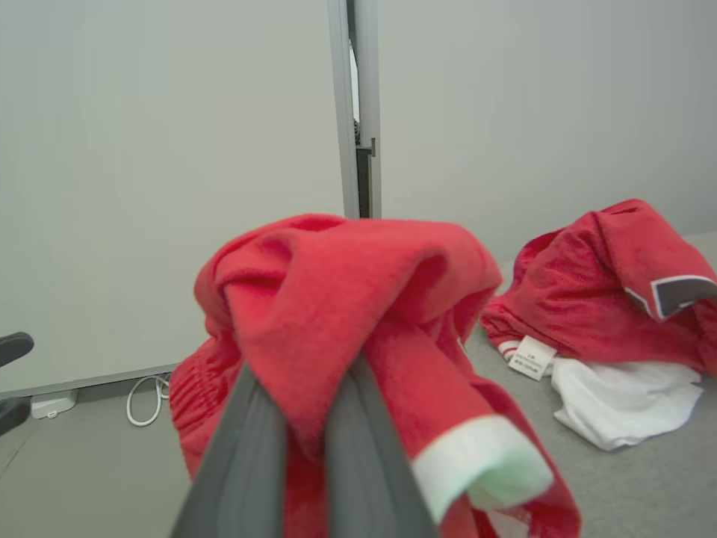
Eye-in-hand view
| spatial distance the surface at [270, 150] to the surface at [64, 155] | 355 mm. |
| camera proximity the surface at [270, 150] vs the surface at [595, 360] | The surface at [595, 360]. |
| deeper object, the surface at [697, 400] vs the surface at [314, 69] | The surface at [314, 69]. |
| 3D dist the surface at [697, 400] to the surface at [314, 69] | 626 mm. |
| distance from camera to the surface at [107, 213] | 615 mm. |
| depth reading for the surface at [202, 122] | 597 mm. |
